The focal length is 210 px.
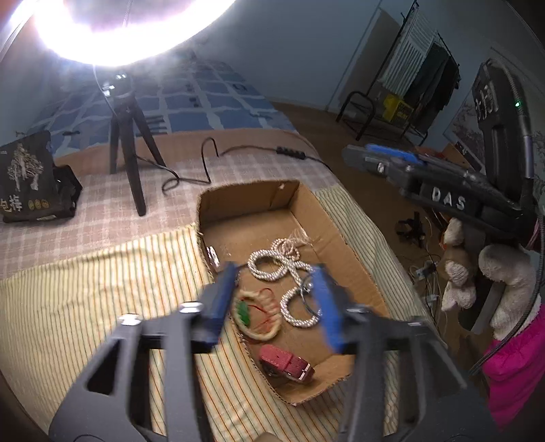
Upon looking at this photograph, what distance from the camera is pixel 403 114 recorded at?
1.657m

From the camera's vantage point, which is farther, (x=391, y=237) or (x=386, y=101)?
(x=386, y=101)

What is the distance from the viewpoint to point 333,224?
0.923 feet

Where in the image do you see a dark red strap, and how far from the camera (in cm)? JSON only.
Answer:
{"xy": [284, 362], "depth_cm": 15.3}

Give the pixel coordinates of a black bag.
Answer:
(30, 180)

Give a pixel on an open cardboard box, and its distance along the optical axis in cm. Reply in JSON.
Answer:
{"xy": [325, 239], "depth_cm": 29.7}

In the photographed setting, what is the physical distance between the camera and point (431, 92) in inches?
51.55

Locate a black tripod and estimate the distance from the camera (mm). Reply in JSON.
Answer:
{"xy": [127, 153], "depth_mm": 224}

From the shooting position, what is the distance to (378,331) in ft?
0.198

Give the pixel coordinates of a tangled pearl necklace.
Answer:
(297, 321)

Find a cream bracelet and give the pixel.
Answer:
(260, 335)

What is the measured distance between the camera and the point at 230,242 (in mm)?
280

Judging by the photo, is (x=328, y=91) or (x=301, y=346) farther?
(x=328, y=91)

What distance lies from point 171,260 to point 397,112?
7.177 feet

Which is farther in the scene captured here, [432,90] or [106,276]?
[432,90]

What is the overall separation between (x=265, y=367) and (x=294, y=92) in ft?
6.246

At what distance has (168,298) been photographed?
0.210 meters

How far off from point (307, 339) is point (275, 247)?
0.442 ft

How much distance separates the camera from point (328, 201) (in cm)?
40.0

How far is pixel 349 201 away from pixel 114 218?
432mm

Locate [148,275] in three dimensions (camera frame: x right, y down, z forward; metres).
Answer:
(-0.153, 0.075, 0.217)

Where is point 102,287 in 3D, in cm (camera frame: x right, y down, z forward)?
(-21.0, 8.9, 18.2)

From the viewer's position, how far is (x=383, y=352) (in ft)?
0.165
